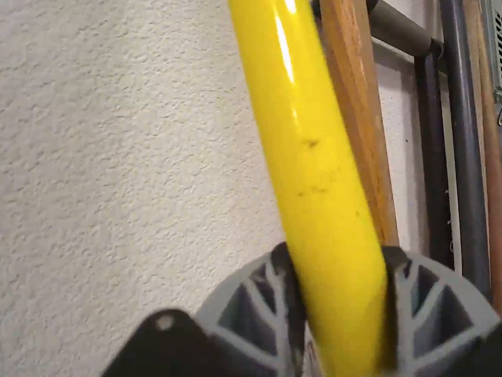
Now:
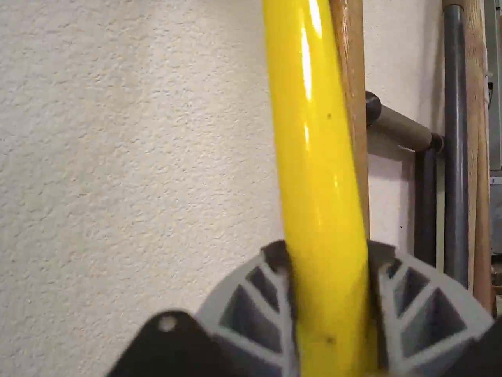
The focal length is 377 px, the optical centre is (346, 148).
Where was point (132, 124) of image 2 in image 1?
[102, 5]
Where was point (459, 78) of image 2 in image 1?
out of view
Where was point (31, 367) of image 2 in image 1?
[8, 298]
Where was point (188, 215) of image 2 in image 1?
[179, 113]
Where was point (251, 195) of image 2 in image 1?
[247, 94]
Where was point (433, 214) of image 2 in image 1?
[440, 121]
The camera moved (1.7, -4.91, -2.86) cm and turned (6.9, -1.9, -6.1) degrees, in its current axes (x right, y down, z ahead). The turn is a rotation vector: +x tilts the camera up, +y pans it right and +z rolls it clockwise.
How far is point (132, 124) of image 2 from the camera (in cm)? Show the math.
In image 1: (102, 5)
Lens distortion: too large to triangulate
Depth by eye ~ 21.7 cm
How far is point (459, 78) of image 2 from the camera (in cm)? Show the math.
In image 1: out of view, so can't triangulate
Depth by eye ~ 52.0 cm
